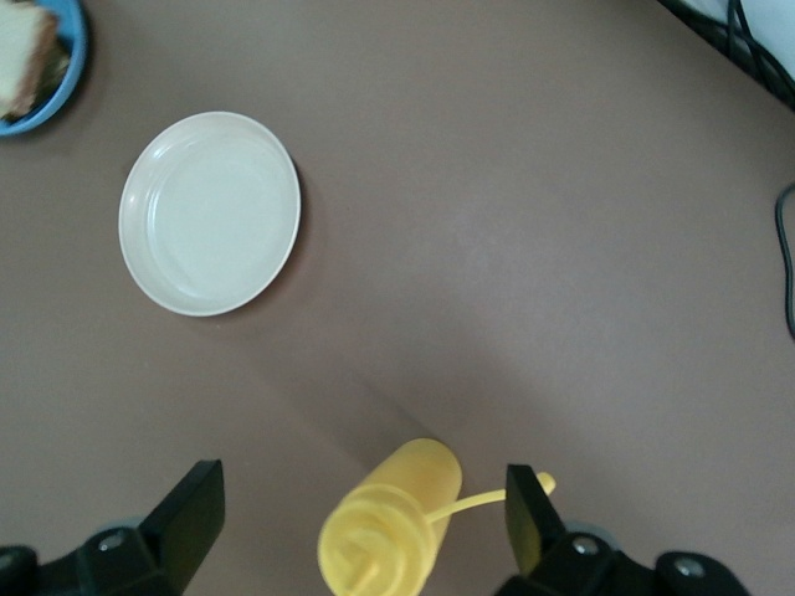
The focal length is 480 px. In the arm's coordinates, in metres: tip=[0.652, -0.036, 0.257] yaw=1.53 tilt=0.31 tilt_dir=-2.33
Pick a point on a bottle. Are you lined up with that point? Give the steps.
Bottle: pixel (386, 528)
Spot straight below the gripper: (455, 392)
Offset right in the image: about -0.019 m
Offset up in the image: about -0.055 m
Image right, in the arm's axes = (cos(yaw), sin(yaw)) = (cos(1.53), sin(1.53)) = (0.041, 0.999)
Image up, in the arm's axes = (-sin(yaw), cos(yaw)) = (-0.999, 0.041)
Move = offset right * image right + offset up * image up = -0.019 * (0.041, 0.999) + (-0.055) * (-0.999, 0.041) = (0.054, -0.021) m
New position = tip + move = (0.652, -0.036) + (0.054, -0.021) = (0.706, -0.057) m
Length of the move = sqrt(0.054^2 + (-0.021)^2) = 0.058 m
Lined up (within 0.02 m)? 0.058 >= 0.02, so no
